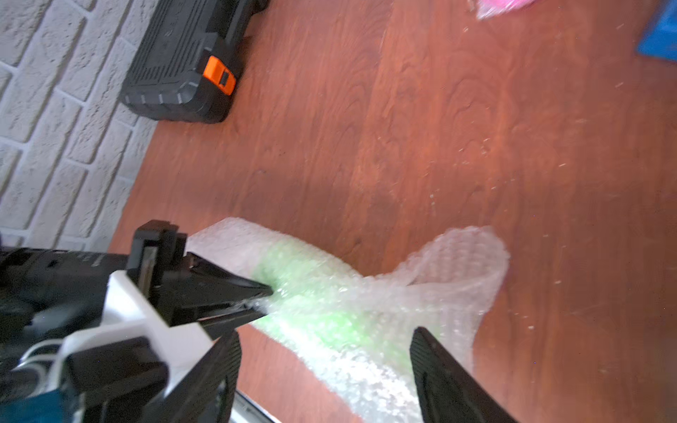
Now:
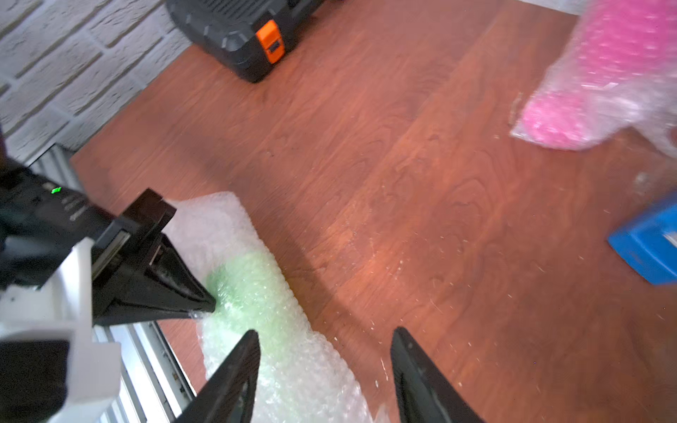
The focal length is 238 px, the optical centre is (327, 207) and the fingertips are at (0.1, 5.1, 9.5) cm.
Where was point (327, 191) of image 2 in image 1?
[329, 173]
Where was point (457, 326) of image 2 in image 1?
[522, 226]
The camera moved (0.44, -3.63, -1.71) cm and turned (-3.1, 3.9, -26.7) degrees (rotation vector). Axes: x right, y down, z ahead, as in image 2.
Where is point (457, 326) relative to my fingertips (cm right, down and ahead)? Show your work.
Match in image 1: (522, 226)
Lens distortion: small, but non-square pixels can throw off triangulation
Depth by eye ~ 24.1 cm
Right of the camera ~ 13.2 cm
Down from the camera ~ 11.3 cm
Offset = (right, down, depth) - fingertips = (13.2, 11.3, 24.1) - (0.1, 5.1, 9.5) = (13.1, 6.2, 14.6) cm
Between the fingers? no
